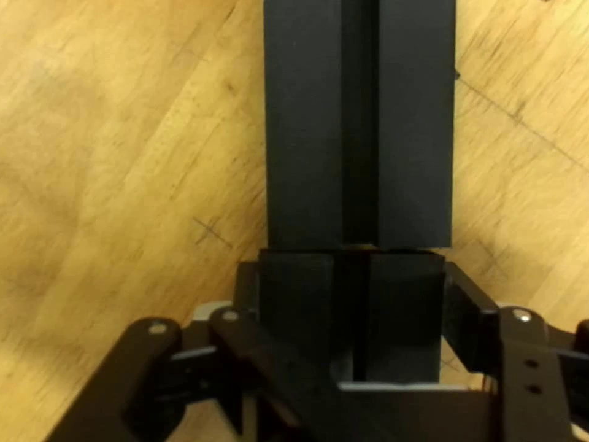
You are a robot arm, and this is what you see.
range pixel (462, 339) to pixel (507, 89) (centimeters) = 9.2
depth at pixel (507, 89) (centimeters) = 17.0
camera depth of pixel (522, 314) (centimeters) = 12.6
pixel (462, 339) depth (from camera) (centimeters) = 14.2
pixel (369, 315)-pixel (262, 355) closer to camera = pixel (262, 355)
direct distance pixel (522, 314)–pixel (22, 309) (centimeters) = 16.7
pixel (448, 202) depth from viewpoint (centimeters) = 14.9
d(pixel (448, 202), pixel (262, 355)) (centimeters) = 8.5
